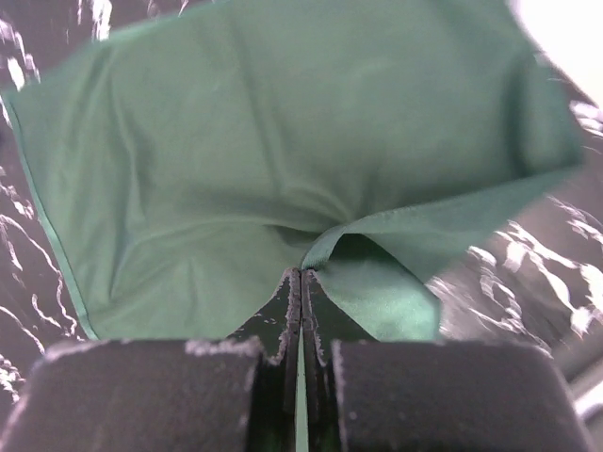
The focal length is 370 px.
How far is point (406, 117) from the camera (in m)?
0.31
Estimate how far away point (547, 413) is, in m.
0.03
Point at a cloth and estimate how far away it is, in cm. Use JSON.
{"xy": [224, 145], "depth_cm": 33.3}
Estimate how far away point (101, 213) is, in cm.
35.1
